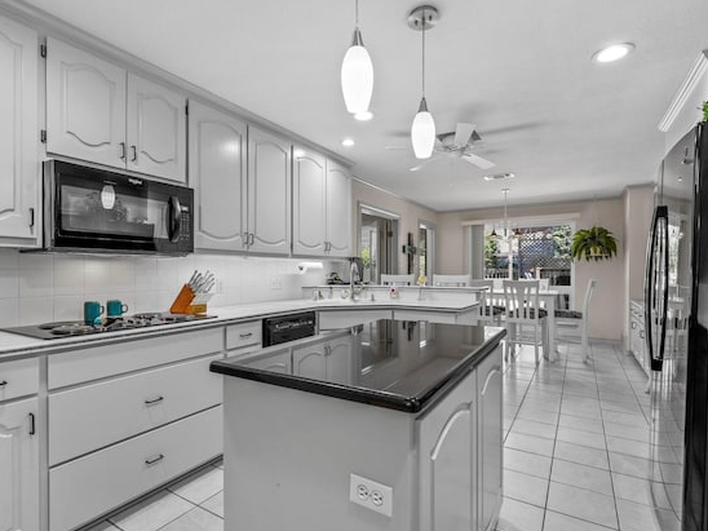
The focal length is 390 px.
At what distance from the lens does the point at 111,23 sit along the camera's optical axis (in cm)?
191

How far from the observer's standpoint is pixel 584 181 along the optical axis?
5.38 meters

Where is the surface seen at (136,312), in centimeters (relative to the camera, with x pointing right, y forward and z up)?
(-143, 253, -30)

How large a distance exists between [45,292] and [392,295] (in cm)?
279

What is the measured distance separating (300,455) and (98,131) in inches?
79.3

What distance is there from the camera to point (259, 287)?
3.58 m

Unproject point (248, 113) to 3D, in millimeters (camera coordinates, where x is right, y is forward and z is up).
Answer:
(-807, 2973, 1166)

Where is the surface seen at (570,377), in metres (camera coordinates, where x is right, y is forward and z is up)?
(2.33, 4.31, -1.21)

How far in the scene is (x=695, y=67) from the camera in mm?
2376

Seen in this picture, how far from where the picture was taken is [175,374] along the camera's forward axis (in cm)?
211

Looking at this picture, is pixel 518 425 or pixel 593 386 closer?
pixel 518 425

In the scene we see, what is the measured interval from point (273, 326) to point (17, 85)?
189 cm

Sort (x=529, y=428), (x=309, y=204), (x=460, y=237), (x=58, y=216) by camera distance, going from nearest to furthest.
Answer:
1. (x=58, y=216)
2. (x=529, y=428)
3. (x=309, y=204)
4. (x=460, y=237)

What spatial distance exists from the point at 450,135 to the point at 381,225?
9.41ft

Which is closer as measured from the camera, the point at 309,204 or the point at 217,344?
the point at 217,344

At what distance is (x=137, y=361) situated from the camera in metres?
1.92

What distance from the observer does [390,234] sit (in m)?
6.33

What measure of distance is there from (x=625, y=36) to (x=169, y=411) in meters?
3.11

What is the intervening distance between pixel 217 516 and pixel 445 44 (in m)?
2.67

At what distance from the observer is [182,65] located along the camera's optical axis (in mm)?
2297

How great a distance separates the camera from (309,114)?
3.05 meters

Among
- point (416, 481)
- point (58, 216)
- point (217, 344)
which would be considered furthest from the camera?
point (217, 344)
